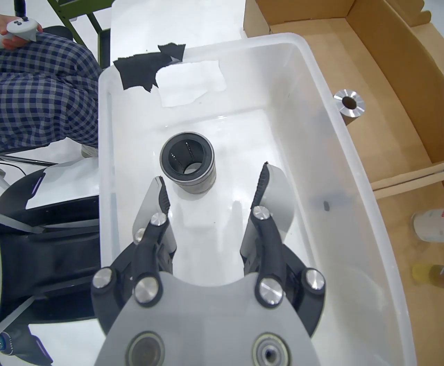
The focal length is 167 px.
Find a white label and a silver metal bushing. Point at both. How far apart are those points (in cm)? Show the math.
White label: pixel (190, 83), depth ≈ 17.9 cm
Silver metal bushing: pixel (349, 107), depth ≈ 18.6 cm
Gap across the image ≈ 18.9 cm
Depth gap = 18.6 - 17.9 = 0.7 cm
Total distance = √(gap across the image² + depth gap²) = √(18.9² + 0.7²) = 18.9 cm
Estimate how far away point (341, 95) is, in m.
0.182
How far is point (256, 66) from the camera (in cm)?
17.3
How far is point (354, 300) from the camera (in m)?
0.132
